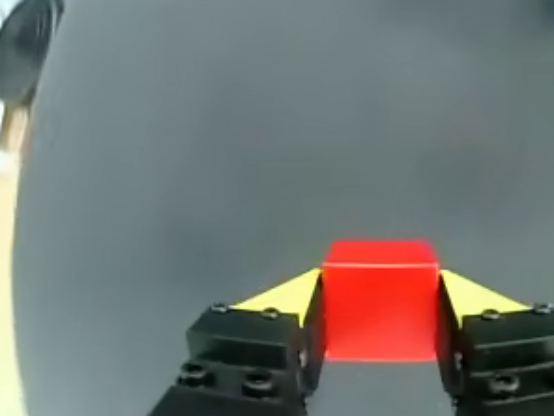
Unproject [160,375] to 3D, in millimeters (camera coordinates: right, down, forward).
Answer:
(-84, 115, 245)

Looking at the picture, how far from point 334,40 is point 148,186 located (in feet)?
0.465

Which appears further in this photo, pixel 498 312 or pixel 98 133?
pixel 98 133

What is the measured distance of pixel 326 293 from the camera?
4.26 inches

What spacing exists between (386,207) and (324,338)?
0.107 meters

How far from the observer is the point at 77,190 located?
256mm

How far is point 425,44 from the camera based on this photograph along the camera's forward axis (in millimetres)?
188

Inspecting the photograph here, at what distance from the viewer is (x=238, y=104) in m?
0.219

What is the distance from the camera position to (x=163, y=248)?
23.7 centimetres

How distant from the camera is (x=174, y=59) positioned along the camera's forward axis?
0.230 metres

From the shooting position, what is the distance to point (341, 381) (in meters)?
0.211

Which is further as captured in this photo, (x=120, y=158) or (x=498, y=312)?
(x=120, y=158)

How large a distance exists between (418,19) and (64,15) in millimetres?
271

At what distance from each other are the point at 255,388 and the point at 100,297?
0.224 m

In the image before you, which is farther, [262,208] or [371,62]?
[262,208]

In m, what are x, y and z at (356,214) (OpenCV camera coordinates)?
(0.041, 0.004, 0.203)

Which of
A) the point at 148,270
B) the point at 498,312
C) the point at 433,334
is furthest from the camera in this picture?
the point at 148,270

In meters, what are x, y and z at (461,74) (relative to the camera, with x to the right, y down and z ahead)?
(0.097, -0.070, 0.183)

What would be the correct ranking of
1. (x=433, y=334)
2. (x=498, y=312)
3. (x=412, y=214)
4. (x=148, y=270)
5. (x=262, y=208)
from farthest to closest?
(x=148, y=270) → (x=262, y=208) → (x=412, y=214) → (x=433, y=334) → (x=498, y=312)

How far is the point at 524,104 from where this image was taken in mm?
174

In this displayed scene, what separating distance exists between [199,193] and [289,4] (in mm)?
122

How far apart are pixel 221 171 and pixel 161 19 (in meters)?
0.110

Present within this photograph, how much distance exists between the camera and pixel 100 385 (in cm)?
26.3
